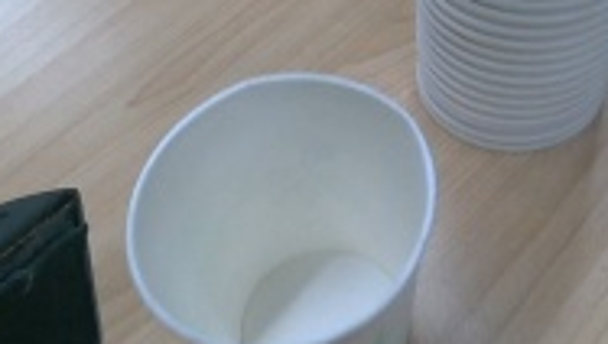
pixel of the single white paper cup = column 281, row 261
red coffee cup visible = False.
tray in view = False.
